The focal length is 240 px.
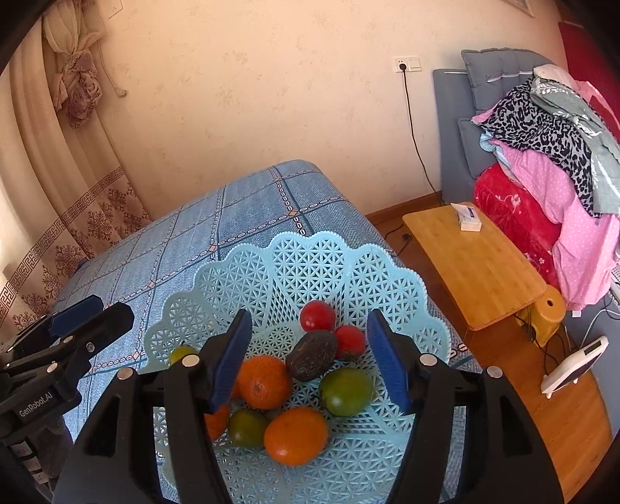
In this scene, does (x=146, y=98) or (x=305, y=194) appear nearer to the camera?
(x=305, y=194)

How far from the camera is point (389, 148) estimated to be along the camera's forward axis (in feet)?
3.82

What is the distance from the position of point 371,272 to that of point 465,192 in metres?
1.34

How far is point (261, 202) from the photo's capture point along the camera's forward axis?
1.242ft

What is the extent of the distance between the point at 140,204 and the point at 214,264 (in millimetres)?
1148

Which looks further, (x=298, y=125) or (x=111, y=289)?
(x=298, y=125)

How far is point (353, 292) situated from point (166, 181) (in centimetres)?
120.1

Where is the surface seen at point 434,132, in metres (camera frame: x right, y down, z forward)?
(0.751, -0.723, 1.127)

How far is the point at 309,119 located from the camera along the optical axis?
3.299ft

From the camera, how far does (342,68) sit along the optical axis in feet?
2.85

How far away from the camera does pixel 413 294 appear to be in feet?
0.47

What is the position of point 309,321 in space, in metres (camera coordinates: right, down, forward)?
(0.002, 0.051, 0.177)

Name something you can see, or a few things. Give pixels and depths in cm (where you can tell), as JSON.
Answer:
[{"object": "tissue box", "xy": [469, 219], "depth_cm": 77.6}, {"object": "light blue lattice basket", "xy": [310, 248], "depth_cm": 20.5}, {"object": "low wooden table", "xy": [477, 264], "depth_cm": 67.7}, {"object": "dark avocado", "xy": [316, 355], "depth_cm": 13.8}, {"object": "curtain", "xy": [58, 155]}]

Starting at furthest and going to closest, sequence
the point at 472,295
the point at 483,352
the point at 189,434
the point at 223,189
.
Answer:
the point at 483,352
the point at 472,295
the point at 223,189
the point at 189,434

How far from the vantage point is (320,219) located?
30.9cm

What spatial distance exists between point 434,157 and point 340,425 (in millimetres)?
1520

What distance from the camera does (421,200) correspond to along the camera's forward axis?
1.39 metres

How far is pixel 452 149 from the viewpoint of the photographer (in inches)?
42.42
